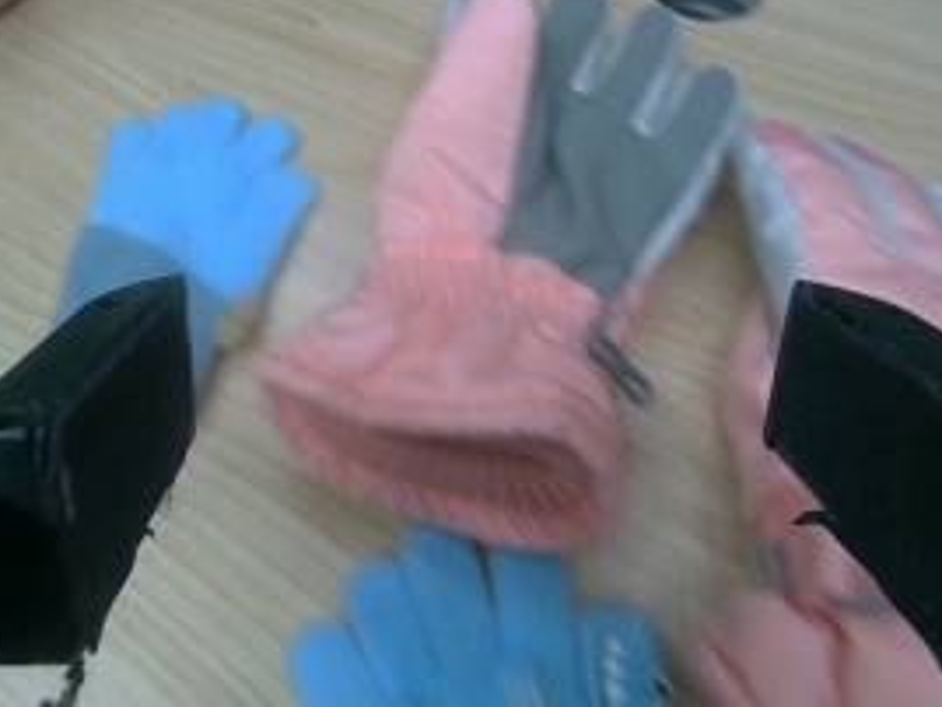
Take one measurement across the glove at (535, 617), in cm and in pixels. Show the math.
Physical size ≈ 7.6 cm
Endpoints: (348, 617), (646, 617)
Size in the image = 646 − 348 = 298 px
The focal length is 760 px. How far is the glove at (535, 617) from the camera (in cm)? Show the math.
Distance from the camera = focal length × physical size / size in the image = 760 × 7.6 / 298 = 19.4 cm
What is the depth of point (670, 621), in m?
0.20
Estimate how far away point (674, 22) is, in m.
0.28
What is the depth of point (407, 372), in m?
0.19
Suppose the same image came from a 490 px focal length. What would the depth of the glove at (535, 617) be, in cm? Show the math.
Distance from the camera = focal length × physical size / size in the image = 490 × 7.6 / 298 = 12.5 cm
